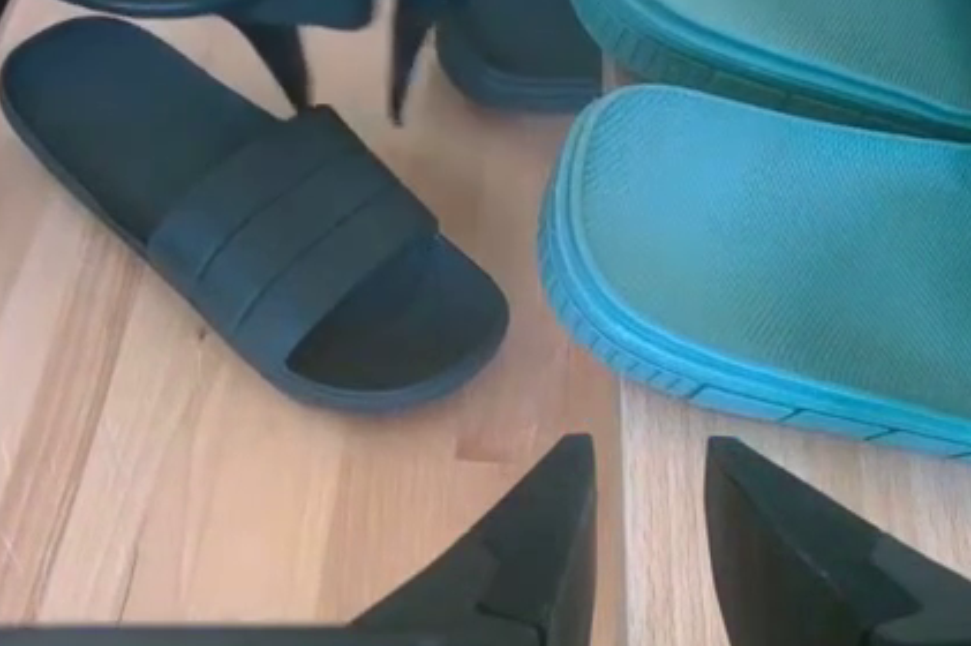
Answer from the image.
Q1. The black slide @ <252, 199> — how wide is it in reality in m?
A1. 0.094

